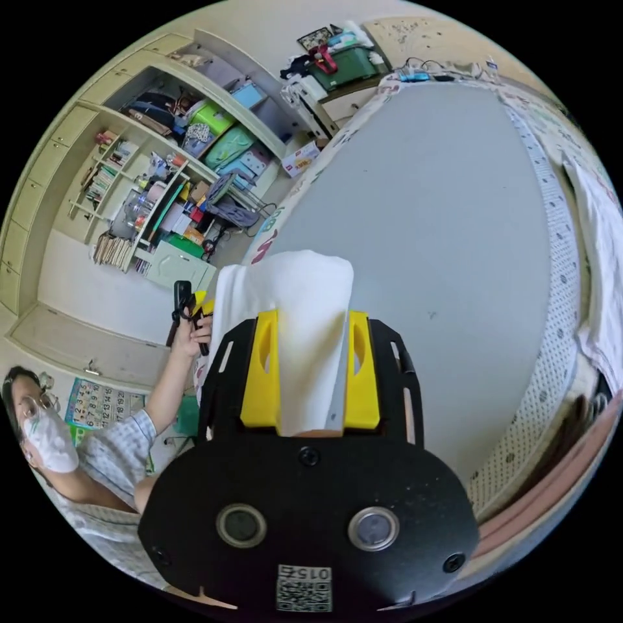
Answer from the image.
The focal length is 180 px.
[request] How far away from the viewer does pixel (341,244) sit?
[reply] 32.2 cm
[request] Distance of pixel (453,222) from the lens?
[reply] 20.8 cm
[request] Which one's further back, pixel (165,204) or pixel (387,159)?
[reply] pixel (165,204)
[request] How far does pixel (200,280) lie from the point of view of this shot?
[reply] 216.1 cm
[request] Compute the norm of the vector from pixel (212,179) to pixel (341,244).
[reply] 244.3 cm
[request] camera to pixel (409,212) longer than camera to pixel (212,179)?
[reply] no
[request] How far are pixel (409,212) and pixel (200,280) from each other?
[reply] 256.0 cm
